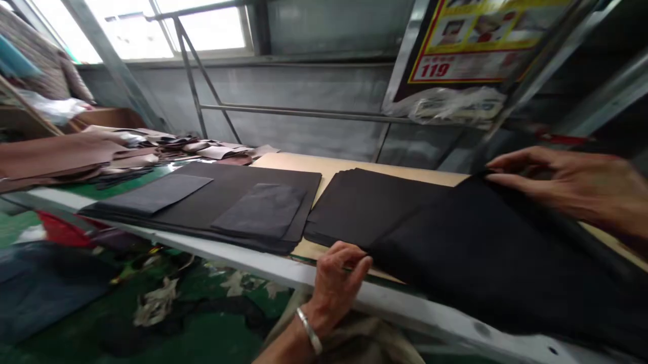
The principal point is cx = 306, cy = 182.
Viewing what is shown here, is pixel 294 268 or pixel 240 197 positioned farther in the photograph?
pixel 240 197

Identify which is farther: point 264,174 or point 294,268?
point 264,174

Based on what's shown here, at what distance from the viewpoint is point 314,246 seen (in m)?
0.37

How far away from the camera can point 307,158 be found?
82.0cm

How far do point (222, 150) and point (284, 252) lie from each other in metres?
0.79

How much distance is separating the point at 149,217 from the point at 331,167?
63.3 centimetres

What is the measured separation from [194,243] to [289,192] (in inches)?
11.40

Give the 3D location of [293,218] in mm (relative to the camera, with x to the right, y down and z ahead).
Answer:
(-34, 122, 414)

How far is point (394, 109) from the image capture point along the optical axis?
0.84 meters

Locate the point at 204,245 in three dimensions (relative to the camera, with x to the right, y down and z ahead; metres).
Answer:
(-0.224, 0.185, 0.356)

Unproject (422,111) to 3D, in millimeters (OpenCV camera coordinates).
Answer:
(483, -394, 678)

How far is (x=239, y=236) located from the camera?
37.0 centimetres

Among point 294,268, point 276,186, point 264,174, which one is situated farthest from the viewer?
point 264,174

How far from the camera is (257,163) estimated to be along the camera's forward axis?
2.483ft

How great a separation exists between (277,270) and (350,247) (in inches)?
6.23

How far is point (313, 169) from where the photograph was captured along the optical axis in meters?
0.70

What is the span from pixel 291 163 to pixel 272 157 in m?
0.12

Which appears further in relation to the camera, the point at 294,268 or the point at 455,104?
the point at 455,104

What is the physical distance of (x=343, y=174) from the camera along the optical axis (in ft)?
2.14

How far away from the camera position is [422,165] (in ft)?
4.91

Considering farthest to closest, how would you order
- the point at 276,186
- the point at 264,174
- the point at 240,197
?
the point at 264,174 → the point at 276,186 → the point at 240,197

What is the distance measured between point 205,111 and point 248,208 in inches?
86.03

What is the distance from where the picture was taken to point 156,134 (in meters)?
1.02
